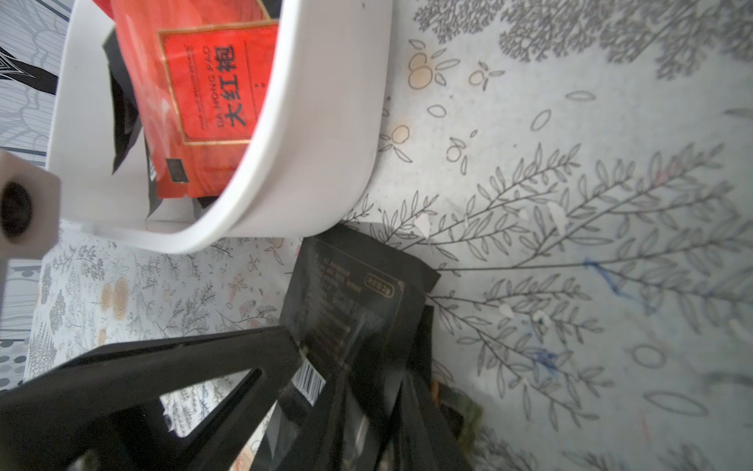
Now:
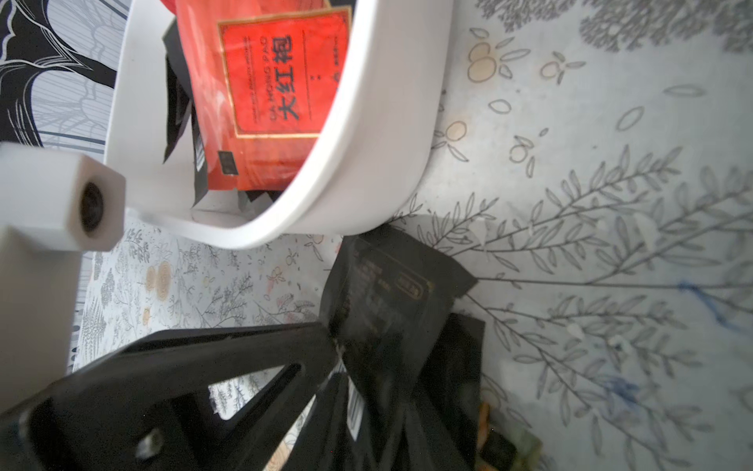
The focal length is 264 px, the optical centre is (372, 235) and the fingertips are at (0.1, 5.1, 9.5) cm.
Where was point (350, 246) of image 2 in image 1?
[309, 248]
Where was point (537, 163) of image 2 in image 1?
[469, 162]
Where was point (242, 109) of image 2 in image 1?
[188, 116]
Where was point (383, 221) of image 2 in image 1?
[337, 221]
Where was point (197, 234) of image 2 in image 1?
[146, 242]
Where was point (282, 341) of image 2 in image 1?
[239, 346]
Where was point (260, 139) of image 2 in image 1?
[208, 146]
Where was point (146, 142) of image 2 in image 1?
[92, 152]
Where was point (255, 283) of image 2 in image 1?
[217, 292]
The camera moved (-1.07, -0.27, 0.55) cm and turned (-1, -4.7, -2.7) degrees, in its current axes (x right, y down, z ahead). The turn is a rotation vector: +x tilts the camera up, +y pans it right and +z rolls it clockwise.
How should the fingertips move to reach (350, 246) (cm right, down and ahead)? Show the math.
In image 1: (309, 248)
Lens distortion: small
Corrected for the turn = (309, 248) rotated by (1, 4.7, 2.7) degrees = (331, 241)
Parallax in x = 331 - 350 = -19 px
Pixels from centre = 331 - 372 = -41 px
Depth = (focal length · move right - pixels from centre · move ahead) / parallax = (264 · (-1.07) - (-41) · 0.55) / (-19) = (-282.48 - (-22.55)) / (-19) = -259.93 / (-19) = 13.7 cm
Right of the camera = (x - centre x) · depth / focal length = (350 - 372) · 13.7 / 264 = -1.1 cm
Down from the camera = (y - centre y) · depth / focal length = (246 - 235) · 13.7 / 264 = 0.6 cm
From the fingertips = (right, down, depth) - fingertips = (-1.1, 0.6, 13.7) - (0.1, 5.1, 9.5) = (-1.2, -4.5, 4.2) cm
Would closing now pinch that exact spot? no
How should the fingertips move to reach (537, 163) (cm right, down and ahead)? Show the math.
In image 1: (469, 162)
Lens distortion: small
Corrected for the turn = (469, 162) rotated by (1, 4.7, 2.7) degrees = (499, 160)
Parallax in x = 499 - 537 = -38 px
Pixels from centre = 499 - 372 = 127 px
Depth = (focal length · move right - pixels from centre · move ahead) / parallax = (264 · (-1.07) - 127 · 0.55) / (-38) = (-282.48 - 69.85) / (-38) = -352.33 / (-38) = 9.3 cm
Right of the camera ≈ 5.8 cm
Down from the camera ≈ -2.3 cm
From the fingertips = (right, down, depth) - fingertips = (5.8, -2.3, 9.3) - (0.1, 5.1, 9.5) = (5.7, -7.4, -0.2) cm
Would closing now pinch that exact spot? no
